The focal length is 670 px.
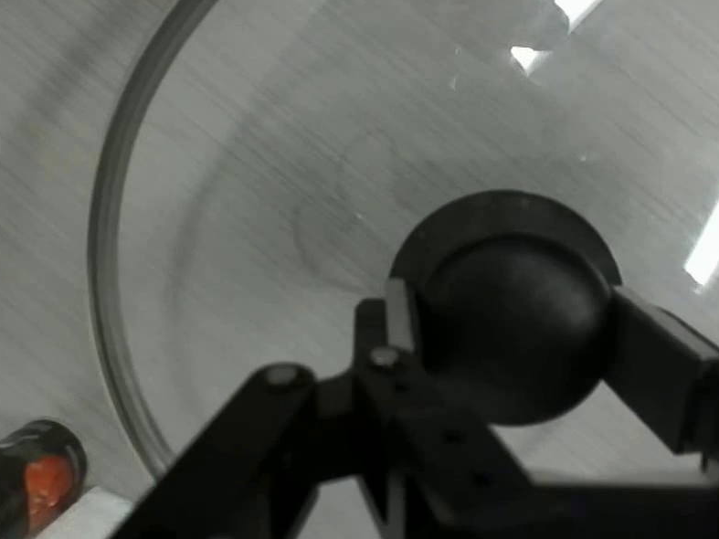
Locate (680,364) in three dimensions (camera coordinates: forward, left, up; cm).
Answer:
(12.8, -6.2, -1.8)

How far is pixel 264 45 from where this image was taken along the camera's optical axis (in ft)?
0.937

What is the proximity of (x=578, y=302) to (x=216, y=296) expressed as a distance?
0.638 feet

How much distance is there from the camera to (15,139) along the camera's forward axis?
1.029 ft

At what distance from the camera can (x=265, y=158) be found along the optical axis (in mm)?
294

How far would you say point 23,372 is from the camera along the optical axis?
13.02 inches

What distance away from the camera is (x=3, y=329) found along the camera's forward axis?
12.97 inches

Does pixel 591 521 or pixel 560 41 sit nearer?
pixel 591 521

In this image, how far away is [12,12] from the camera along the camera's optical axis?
0.304 meters

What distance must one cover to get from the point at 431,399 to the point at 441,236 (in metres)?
0.059

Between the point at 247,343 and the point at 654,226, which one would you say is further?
the point at 247,343

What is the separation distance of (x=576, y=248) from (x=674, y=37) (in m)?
0.151

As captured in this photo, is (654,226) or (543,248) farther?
(654,226)

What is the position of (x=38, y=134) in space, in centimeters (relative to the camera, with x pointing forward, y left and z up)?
(31.1, 14.7, 6.2)

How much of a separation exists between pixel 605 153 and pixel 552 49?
47 mm

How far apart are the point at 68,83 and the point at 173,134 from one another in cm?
5.4

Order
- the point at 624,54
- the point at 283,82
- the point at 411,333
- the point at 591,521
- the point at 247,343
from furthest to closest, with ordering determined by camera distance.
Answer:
the point at 247,343, the point at 283,82, the point at 624,54, the point at 411,333, the point at 591,521

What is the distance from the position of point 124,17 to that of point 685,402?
27.3cm

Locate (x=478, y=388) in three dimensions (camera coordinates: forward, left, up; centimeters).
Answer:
(15.4, -2.7, -2.7)

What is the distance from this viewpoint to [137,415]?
210mm

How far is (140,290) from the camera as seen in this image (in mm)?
315

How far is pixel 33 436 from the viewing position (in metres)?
0.311

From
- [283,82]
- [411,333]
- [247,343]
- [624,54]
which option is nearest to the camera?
[411,333]
